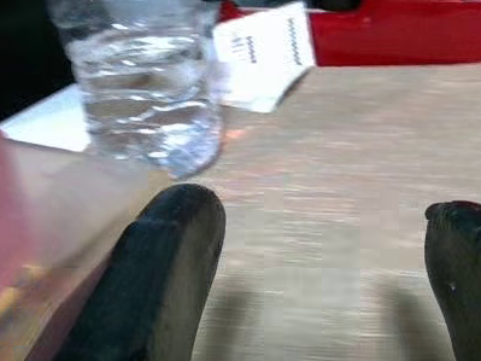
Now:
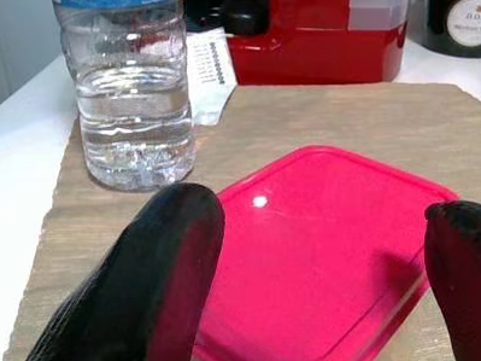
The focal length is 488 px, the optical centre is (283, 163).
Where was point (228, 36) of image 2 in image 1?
[312, 11]
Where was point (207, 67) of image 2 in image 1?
[284, 46]
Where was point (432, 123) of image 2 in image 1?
out of view
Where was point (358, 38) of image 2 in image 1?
out of view
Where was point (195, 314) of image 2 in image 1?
on the gripper
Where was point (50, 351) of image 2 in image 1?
on the gripper
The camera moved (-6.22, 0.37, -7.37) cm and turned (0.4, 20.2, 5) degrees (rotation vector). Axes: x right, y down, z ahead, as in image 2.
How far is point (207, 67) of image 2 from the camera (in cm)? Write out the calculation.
In image 1: (284, 46)
Lens distortion: small
With the camera's turn undone = (284, 46) rotated by (-0.4, -20.2, -5) degrees = (94, 50)
Parallax in x = 94 - 207 = -113 px
Pixels from centre = 94 - 283 = -189 px
Depth = (focal length * move right - pixels from centre * move ahead) / parallax = (488 * (-6.22) - (-189) * (-7.37)) / (-113) = (-3035.36 - 1392.93) / (-113) = -4428.29 / (-113) = 39.2 cm
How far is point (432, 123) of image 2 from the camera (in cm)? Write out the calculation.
In image 1: out of view, so can't triangulate
Depth by eye: about 36.9 cm
